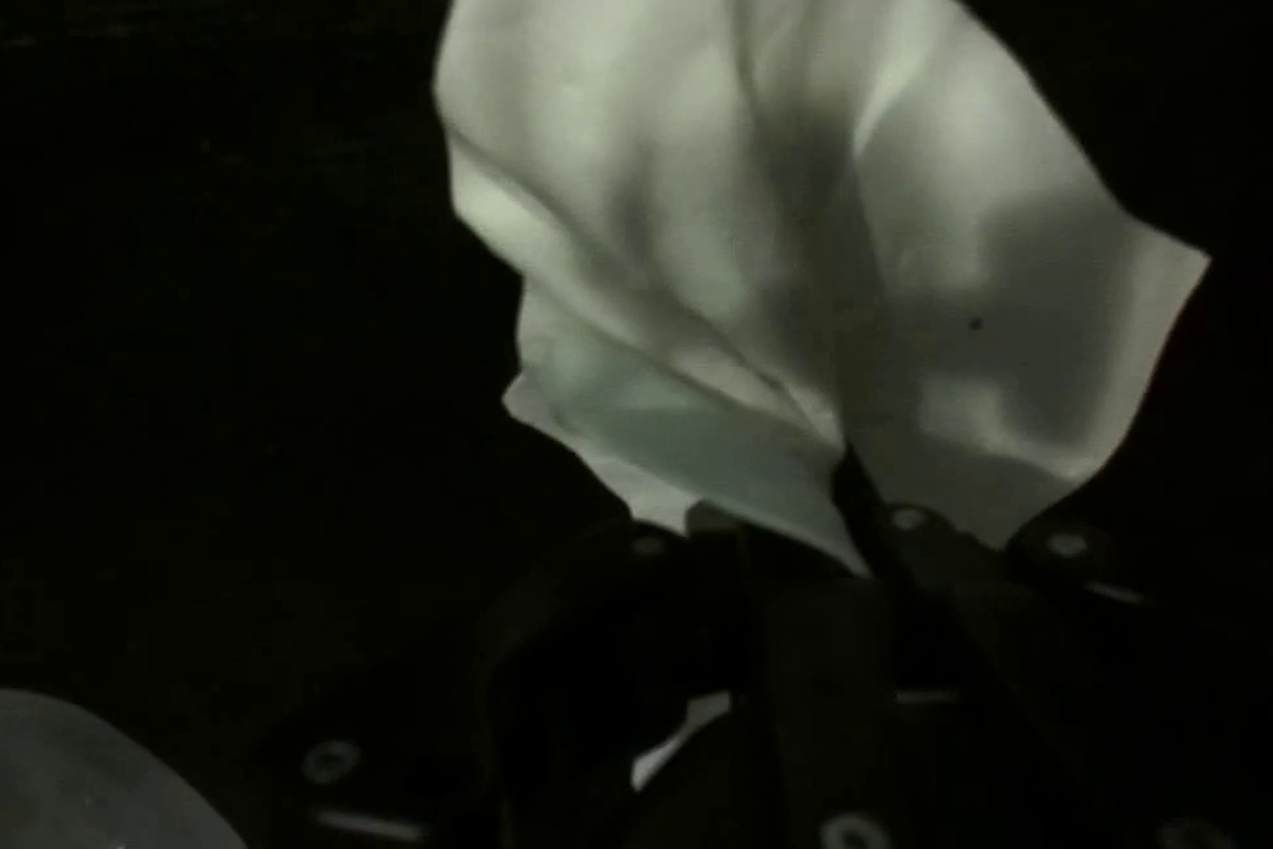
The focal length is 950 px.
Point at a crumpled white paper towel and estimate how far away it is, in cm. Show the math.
Pixel: (669, 176)
Endpoints: (545, 434), (970, 13)
Span in the image = √((970 − 545)² + (434 − 13)²) = 598 px
Actual span ≈ 9.8 cm
Distance from the camera = focal length × actual span ÷ span in the image = 950 × 9.8 ÷ 598 = 15.6 cm
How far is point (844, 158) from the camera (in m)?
0.154
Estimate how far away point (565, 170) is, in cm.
14.9
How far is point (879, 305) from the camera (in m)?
0.162
